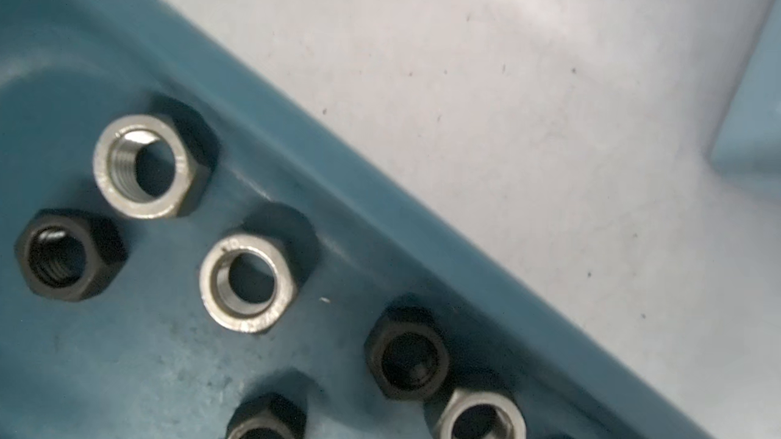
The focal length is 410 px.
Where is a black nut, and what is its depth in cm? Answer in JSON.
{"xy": [70, 250], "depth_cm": 11.1}
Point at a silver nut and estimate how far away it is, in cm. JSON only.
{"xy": [131, 132], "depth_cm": 9.9}
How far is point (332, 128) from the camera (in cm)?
11.0
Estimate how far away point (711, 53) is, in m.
0.108
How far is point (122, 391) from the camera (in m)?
0.118
